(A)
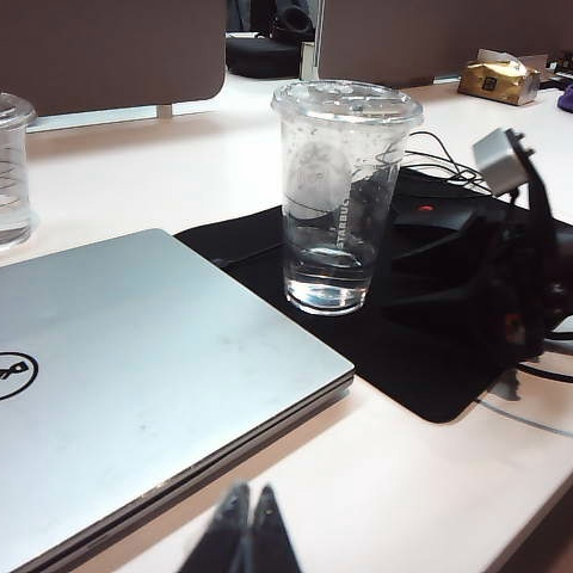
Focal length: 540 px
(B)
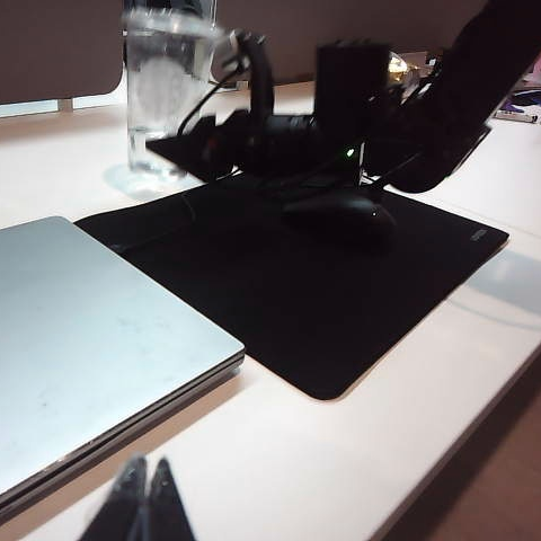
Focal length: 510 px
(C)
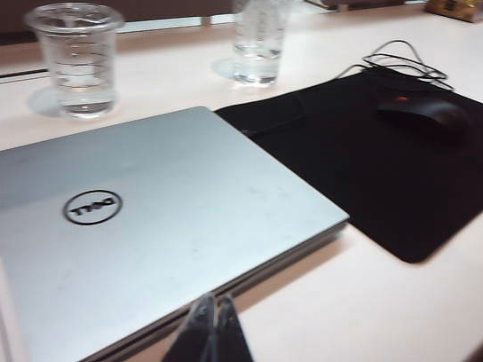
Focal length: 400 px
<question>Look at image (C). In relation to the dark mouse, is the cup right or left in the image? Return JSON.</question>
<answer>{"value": "left"}</answer>
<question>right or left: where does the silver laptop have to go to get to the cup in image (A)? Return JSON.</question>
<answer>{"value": "right"}</answer>
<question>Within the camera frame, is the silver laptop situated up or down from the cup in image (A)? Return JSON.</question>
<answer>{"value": "down"}</answer>
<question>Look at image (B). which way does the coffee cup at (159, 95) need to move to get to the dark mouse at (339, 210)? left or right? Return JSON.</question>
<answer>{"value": "right"}</answer>
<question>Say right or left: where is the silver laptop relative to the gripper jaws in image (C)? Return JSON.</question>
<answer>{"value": "left"}</answer>
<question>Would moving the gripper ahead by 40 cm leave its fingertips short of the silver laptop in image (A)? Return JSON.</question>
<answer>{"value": false}</answer>
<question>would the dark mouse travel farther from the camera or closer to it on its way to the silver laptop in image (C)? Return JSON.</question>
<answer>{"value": "closer"}</answer>
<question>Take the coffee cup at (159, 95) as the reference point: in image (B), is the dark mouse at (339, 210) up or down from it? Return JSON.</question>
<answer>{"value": "down"}</answer>
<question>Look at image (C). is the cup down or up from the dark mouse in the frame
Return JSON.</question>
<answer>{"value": "up"}</answer>
